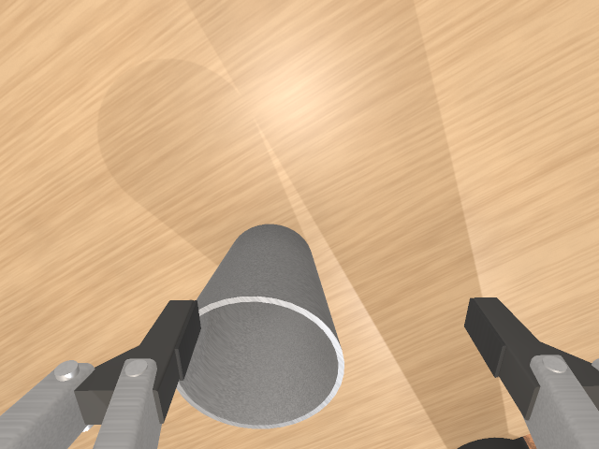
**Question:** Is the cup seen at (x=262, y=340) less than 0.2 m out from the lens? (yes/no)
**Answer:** No

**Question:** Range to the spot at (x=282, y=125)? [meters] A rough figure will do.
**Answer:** I'd say 0.24 m.

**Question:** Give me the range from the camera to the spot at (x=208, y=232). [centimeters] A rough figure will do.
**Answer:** Somewhere near 28 cm.

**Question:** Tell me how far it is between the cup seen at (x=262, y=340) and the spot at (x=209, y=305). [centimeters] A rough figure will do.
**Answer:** Best guess: 9 cm.

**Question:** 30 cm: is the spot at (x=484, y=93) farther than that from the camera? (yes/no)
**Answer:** No

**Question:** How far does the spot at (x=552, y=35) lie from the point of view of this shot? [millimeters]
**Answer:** Roughly 222 mm.

